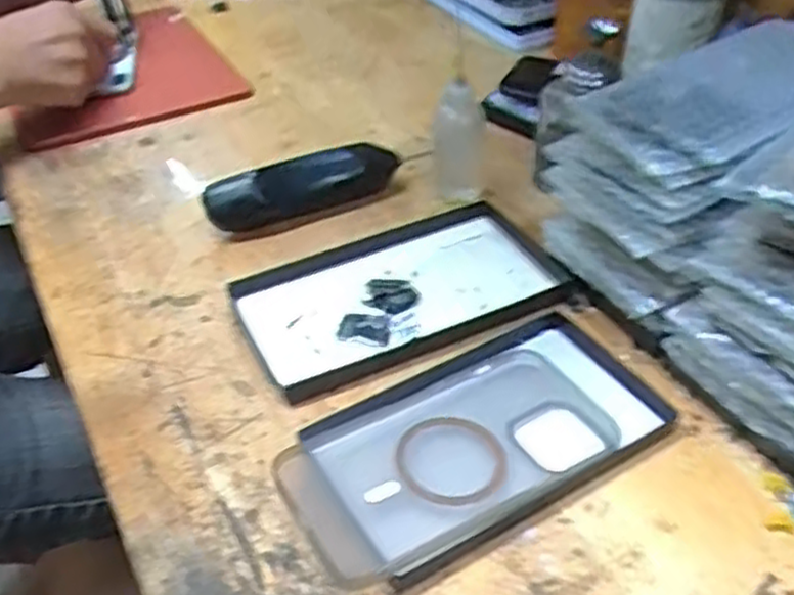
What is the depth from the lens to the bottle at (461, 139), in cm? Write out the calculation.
Edge pixels: (458, 77), (458, 201)
True span parallel to the image plane ~ 9.0 cm
Apparent span = 201 - 77 = 124 px
Focal length ~ 790 px
Distance from the camera = focal length * true span / apparent span = 790 * 9.0 / 124 = 57.3 cm
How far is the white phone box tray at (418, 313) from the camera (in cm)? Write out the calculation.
Edge pixels: (252, 347), (532, 240)
True span parallel to the image plane ~ 18.9 cm
Apparent span = sqrt((532 - 252)**2 + (347 - 240)**2) = 300 px
Distance from the camera = focal length * true span / apparent span = 790 * 18.9 / 300 = 49.8 cm
